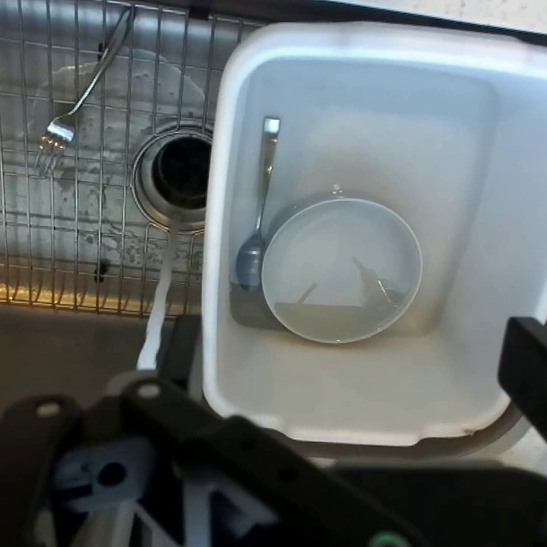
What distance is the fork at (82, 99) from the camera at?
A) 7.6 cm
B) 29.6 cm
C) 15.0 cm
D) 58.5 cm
D)
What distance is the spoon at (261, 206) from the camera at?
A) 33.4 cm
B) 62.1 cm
B)
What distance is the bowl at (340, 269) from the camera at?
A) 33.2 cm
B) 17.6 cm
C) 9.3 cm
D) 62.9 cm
D)
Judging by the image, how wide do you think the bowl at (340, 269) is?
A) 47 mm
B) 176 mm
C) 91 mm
B)
